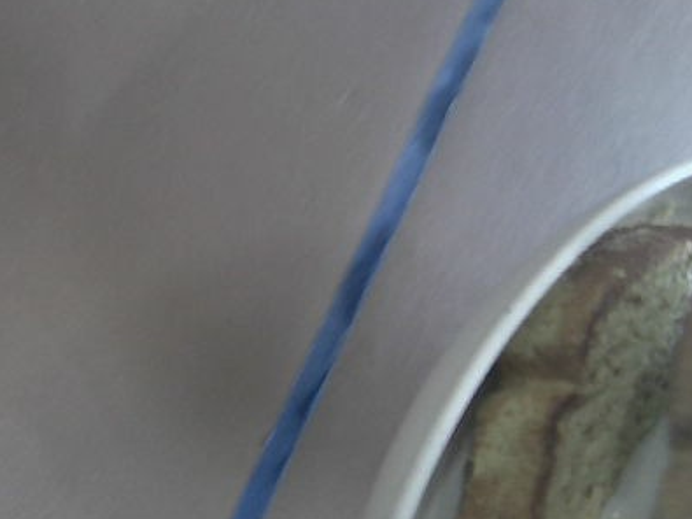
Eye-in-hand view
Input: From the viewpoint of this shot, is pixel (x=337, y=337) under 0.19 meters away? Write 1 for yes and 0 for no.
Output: 0
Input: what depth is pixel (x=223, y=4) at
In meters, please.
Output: Depth: 0.200 meters.
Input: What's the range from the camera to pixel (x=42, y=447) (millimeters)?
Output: About 198 millimeters.
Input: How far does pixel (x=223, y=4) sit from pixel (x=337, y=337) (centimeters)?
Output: roughly 9.7 centimeters
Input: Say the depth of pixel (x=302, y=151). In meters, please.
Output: Roughly 0.219 meters.
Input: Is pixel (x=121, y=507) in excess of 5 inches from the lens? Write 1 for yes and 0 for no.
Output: 1
